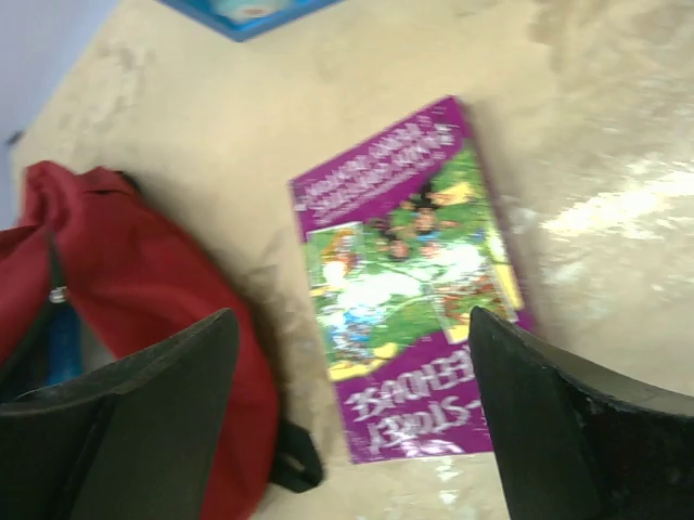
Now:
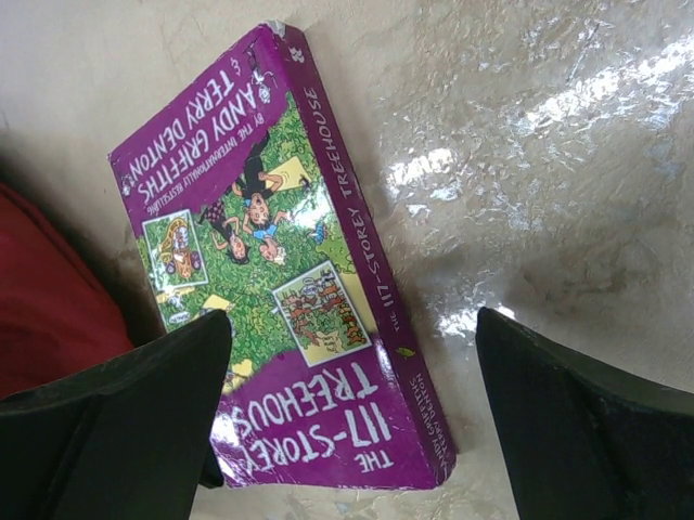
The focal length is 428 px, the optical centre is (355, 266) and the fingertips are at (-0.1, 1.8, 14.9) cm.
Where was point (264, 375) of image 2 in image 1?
[406, 355]
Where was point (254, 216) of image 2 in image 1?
[418, 224]
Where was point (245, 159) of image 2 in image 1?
[422, 183]
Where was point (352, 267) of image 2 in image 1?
[507, 260]
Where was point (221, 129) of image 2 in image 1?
[401, 162]
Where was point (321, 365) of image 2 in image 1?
[463, 342]
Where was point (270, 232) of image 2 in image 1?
[432, 236]
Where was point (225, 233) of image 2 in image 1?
[388, 238]
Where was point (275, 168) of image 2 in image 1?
[444, 189]
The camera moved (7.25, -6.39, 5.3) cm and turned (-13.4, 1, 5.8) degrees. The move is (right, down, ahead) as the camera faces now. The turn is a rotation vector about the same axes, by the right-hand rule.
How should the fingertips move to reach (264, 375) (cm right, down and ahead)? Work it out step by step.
Match in image 1: (406, 355)
Lens distortion: small
Without the rotation = (406, 355) rotated by (13.4, -1, -5.8) degrees = (401, 249)
Parallax in x = 401 − 264 = 137 px
Pixels from centre = 401 − 355 = 46 px
Depth = (focal length × move right − pixels from centre × move ahead) / parallax = (428 × 7.25 − 46 × 5.3) / 137 = (3103 − 243.8) / 137 = 2859.2 / 137 = 20.9 cm
Right of the camera = (x − centre x) × depth / focal length = (264 − 355) × 20.9 / 428 = -4.4 cm
Down from the camera = (y − centre y) × depth / focal length = (375 − 266) × 20.9 / 428 = 5.3 cm
Offset = (right, down, depth) − fingertips = (-4.4, 5.3, 20.9) − (-0.1, 1.8, 14.9) = (-4.3, 3.5, 6.0) cm
Between the fingers? no
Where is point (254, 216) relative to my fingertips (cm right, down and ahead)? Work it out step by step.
Match in image 1: (418, 224)
Lens distortion: small
Without the rotation = (418, 224) rotated by (13.4, -1, -5.8) degrees = (404, 113)
Parallax in x = 404 − 254 = 150 px
Pixels from centre = 404 − 355 = 49 px
Depth = (focal length × move right − pixels from centre × move ahead) / parallax = (428 × 7.25 − 49 × 5.3) / 150 = (3103 − 259.7) / 150 = 2843.3 / 150 = 19.0 cm
Right of the camera = (x − centre x) × depth / focal length = (254 − 355) × 19.0 / 428 = -4.5 cm
Down from the camera = (y − centre y) × depth / focal length = (216 − 266) × 19.0 / 428 = -2.2 cm
Offset = (right, down, depth) − fingertips = (-4.5, -2.2, 19.0) − (-0.1, 1.8, 14.9) = (-4.4, -4.0, 4.1) cm
Between the fingers? no
